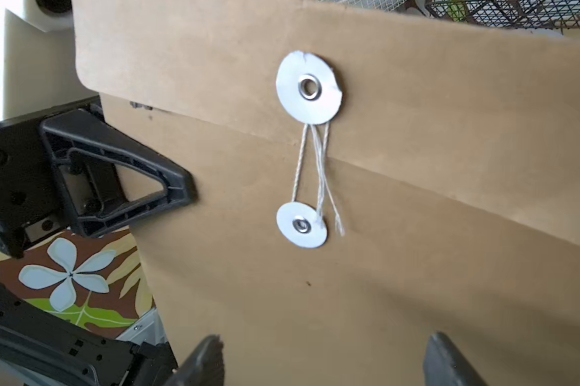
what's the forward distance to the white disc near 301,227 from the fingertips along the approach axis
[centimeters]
5.0 cm.

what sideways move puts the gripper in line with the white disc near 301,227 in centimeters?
Left: 0.9 cm.

